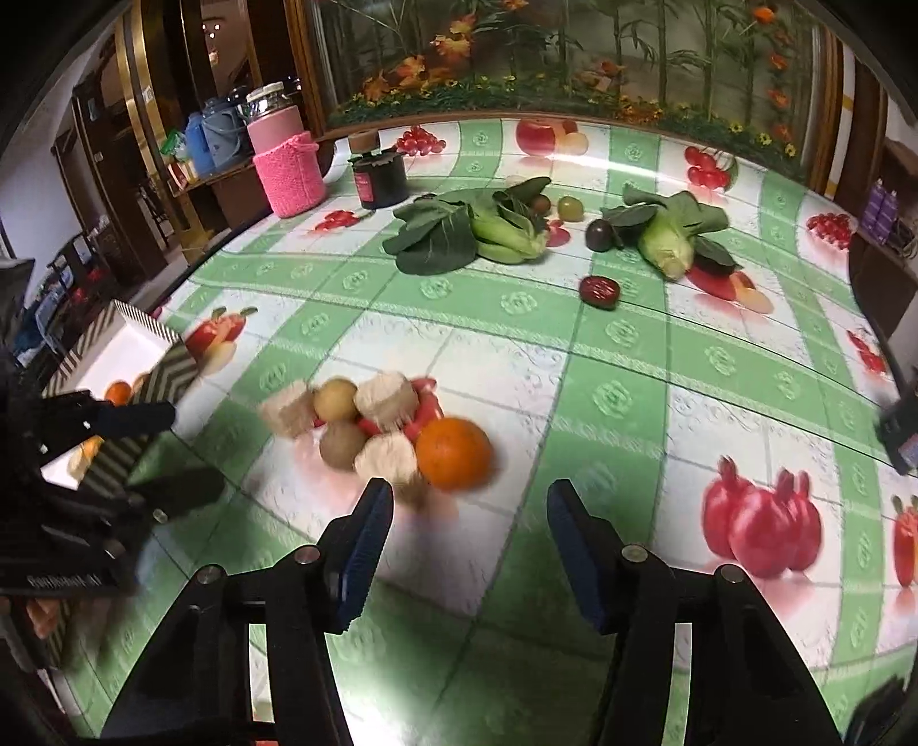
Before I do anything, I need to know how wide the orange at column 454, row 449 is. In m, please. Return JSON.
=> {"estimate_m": 0.029}
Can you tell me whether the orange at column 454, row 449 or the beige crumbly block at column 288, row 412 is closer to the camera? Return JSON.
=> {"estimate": "orange"}
